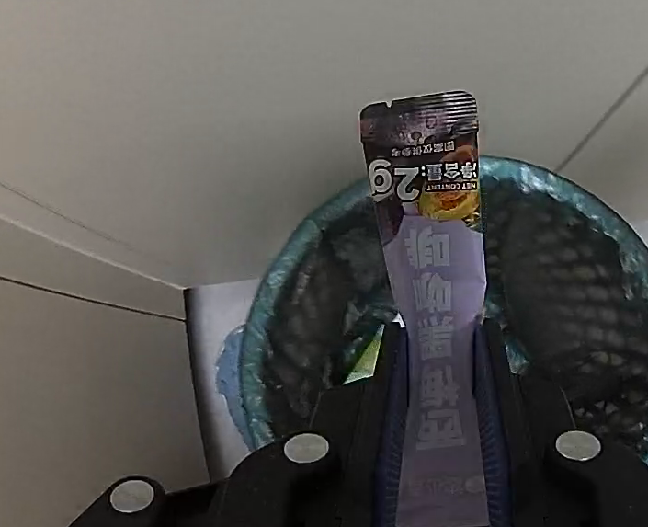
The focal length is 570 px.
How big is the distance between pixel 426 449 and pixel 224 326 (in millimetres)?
715

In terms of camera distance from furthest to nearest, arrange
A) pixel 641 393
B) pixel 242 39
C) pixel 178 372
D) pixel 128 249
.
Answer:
pixel 178 372, pixel 128 249, pixel 641 393, pixel 242 39

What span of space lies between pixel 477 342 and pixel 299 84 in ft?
0.554

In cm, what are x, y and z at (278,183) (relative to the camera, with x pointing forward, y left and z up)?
(38.7, 3.2, 5.4)

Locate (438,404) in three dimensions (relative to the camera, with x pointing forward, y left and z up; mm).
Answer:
(124, -25, -32)

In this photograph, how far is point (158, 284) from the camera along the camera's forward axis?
685 millimetres

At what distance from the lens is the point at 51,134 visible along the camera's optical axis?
25.9 centimetres

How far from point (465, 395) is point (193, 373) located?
0.737 meters

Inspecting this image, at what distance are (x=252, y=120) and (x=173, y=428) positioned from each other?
1.605 feet

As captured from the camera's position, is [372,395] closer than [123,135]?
Yes

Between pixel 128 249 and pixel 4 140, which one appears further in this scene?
pixel 128 249

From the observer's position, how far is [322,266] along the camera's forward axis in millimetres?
366

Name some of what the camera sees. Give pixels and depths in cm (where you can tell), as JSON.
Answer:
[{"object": "teal mesh wastebasket", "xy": [590, 267]}, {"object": "purple snack sachet", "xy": [429, 248], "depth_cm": 12.6}]

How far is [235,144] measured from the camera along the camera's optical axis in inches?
12.20

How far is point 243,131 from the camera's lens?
29.2 cm

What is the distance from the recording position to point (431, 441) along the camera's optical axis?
0.408 ft

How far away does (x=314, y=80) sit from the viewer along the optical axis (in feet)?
0.800

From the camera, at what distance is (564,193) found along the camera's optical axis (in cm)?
34.2
